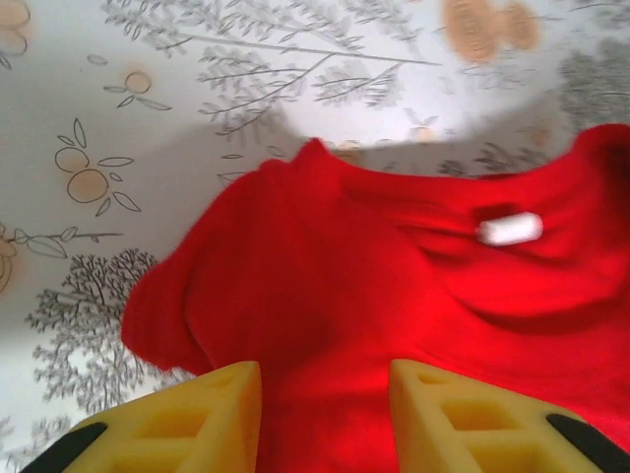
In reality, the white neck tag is 1.1 cm wide.
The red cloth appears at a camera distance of 12.4 cm.
